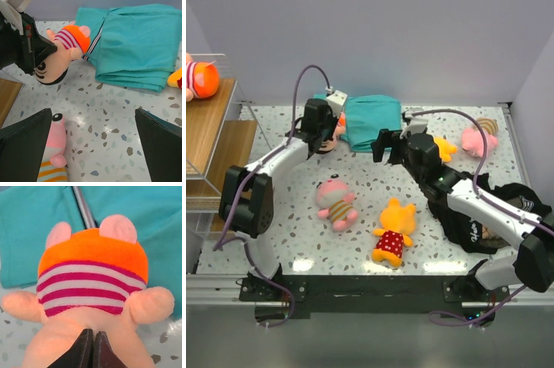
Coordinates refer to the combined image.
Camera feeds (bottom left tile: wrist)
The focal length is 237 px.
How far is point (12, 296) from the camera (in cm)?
18.0
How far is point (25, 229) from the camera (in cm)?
34.7
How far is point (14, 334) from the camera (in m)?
0.330
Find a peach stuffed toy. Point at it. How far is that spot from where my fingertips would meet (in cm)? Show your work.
Where the fingertips would meet: pixel (94, 335), depth ≈ 14.8 cm
Peach stuffed toy: pixel (92, 280), depth ≈ 16.3 cm
Ahead = object depth − fingertip depth = 16.3 − 14.8 = 1.5 cm
Right of the fingertips ≈ -0.3 cm
Down from the fingertips ≈ -3.6 cm
Straight-line distance = √(ahead² + right² + down²) = √(1.5² + (-0.3)² + (-3.6)²) = 3.9 cm
